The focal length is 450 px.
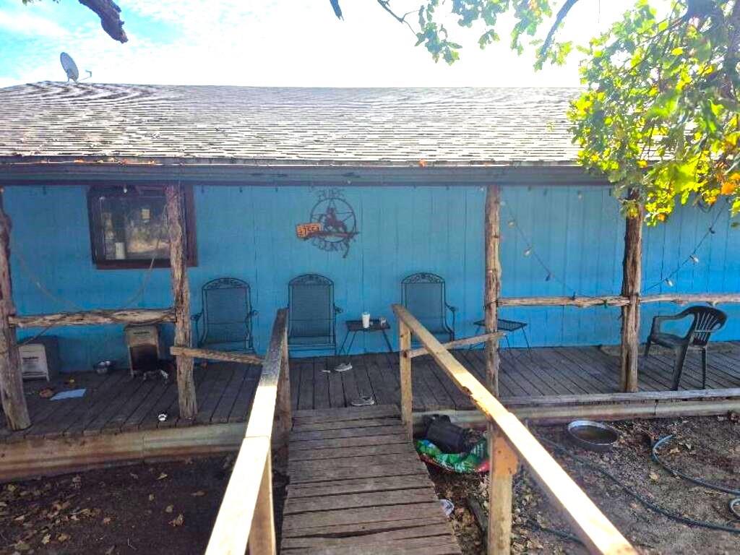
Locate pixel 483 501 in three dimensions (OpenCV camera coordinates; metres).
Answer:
(0.89, 1.74, 3.47)

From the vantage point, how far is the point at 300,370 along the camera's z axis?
5.51 m

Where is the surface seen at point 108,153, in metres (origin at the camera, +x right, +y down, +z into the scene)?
(-2.16, -1.02, 3.68)

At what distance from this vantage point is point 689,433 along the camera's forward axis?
4.50m

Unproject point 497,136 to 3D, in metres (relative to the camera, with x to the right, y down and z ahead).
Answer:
(1.44, -1.58, 5.03)

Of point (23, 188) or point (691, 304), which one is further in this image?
point (691, 304)

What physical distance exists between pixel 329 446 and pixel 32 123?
4.75 metres

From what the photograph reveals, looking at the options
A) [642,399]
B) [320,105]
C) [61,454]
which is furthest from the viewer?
[320,105]

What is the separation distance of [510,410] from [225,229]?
3992 millimetres

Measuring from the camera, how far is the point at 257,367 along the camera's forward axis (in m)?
5.74

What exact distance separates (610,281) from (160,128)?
6112 millimetres

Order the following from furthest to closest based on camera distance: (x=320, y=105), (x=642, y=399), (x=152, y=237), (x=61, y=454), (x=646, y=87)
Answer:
(x=320, y=105), (x=152, y=237), (x=642, y=399), (x=61, y=454), (x=646, y=87)

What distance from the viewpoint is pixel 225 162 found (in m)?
3.75

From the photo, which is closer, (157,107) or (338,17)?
(338,17)

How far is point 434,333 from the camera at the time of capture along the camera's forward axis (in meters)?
5.92

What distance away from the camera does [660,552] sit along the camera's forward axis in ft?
9.80

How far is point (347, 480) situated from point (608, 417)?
10.1 ft

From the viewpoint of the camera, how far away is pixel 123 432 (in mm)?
4012

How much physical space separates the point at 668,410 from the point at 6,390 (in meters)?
6.43

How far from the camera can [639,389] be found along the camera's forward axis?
485 centimetres

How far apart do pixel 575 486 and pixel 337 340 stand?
4.70m

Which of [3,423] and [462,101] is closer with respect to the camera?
[3,423]

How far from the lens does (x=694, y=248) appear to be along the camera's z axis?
6.28 m
